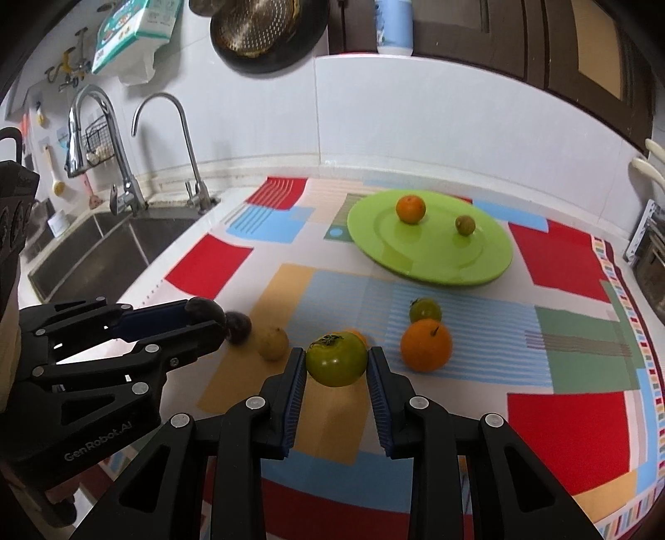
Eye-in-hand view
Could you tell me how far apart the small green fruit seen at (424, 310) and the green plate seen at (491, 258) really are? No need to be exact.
Looks like 5 inches.
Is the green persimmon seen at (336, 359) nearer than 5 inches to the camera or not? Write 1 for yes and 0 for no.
1
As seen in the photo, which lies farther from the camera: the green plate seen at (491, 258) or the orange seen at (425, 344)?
The green plate lies farther out.
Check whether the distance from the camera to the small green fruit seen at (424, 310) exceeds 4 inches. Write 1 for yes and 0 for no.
1
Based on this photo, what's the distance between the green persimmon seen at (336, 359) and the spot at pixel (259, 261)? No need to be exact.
That's roughly 9 inches.
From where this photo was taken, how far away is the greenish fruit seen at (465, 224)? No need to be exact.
Looks like 12 inches.
